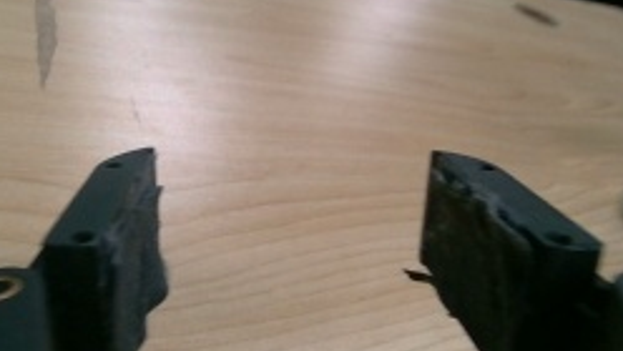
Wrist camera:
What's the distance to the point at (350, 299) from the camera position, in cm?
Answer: Roughly 17.9 centimeters
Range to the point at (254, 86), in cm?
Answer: Roughly 26.3 centimeters
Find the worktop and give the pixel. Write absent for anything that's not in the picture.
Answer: (272, 43)
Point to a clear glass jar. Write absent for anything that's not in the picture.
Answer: absent
